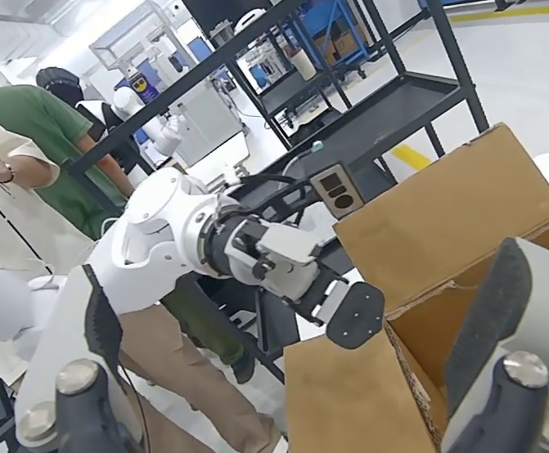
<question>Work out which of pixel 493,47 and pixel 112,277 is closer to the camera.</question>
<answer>Pixel 112,277</answer>
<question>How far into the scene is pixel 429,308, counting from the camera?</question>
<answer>0.433 m</answer>
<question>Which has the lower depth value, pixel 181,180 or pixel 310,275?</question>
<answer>Pixel 310,275</answer>
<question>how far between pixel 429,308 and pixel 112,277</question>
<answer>0.353 m</answer>
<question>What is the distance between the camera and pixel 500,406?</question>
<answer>0.067 m</answer>
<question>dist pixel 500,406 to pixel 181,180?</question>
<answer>0.382 m</answer>
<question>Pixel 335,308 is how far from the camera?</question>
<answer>0.329 m</answer>
